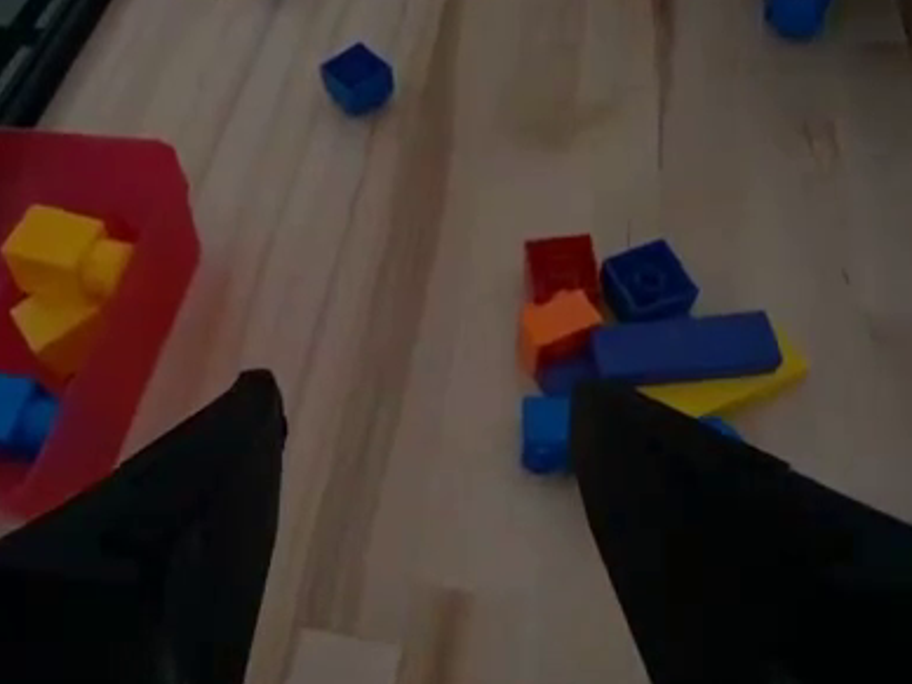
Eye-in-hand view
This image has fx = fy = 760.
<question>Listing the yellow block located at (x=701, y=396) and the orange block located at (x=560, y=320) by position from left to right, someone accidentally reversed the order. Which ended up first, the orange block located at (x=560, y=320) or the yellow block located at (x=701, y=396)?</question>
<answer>The yellow block</answer>
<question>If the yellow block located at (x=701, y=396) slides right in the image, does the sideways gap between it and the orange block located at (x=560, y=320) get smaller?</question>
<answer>No</answer>
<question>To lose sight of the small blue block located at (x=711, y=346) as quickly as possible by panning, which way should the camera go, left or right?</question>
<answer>Left</answer>
